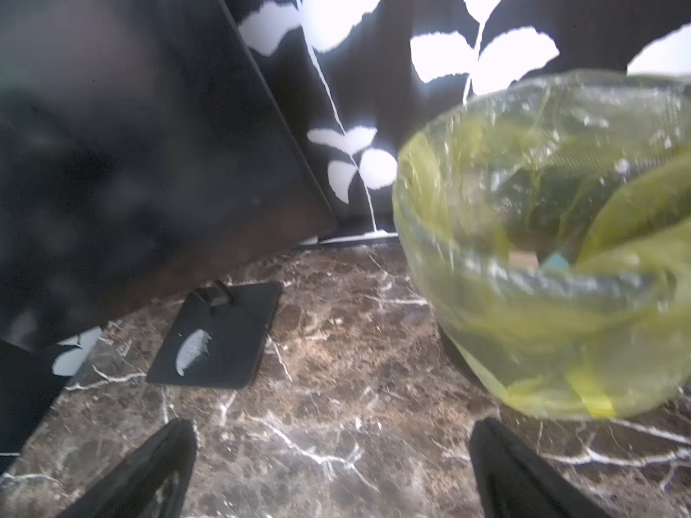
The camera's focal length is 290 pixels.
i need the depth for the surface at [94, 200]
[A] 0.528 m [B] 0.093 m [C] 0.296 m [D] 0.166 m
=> C
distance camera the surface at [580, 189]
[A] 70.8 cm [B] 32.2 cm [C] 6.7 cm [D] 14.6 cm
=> B
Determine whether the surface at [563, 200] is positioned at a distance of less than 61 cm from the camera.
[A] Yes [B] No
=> A
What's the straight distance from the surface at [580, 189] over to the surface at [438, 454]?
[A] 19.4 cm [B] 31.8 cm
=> B
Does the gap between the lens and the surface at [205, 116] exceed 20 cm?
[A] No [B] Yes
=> B
